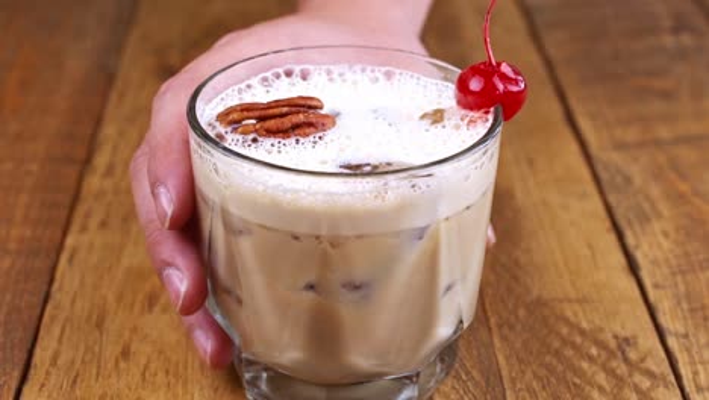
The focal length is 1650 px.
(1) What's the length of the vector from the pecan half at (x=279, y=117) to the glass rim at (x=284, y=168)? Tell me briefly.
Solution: I'd say 1.5 inches.
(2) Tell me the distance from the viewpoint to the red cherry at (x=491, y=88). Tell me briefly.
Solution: Close to 17.7 inches.
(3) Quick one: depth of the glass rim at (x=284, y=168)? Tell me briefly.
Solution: Roughly 16.4 inches from the viewpoint.
